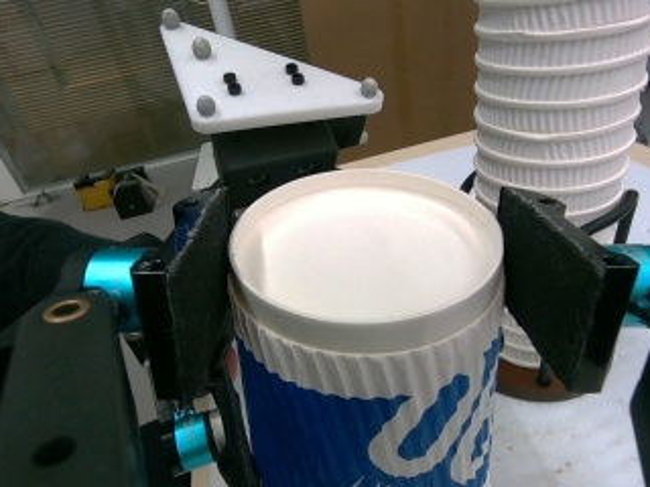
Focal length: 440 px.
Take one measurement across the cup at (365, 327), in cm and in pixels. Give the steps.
Actual size ≈ 5.4 cm
Edges: (236, 327), (500, 327)
Size in the image = 500 - 236 = 264 px
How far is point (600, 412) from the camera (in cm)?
26.8
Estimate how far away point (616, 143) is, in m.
0.209
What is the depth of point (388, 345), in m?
0.078
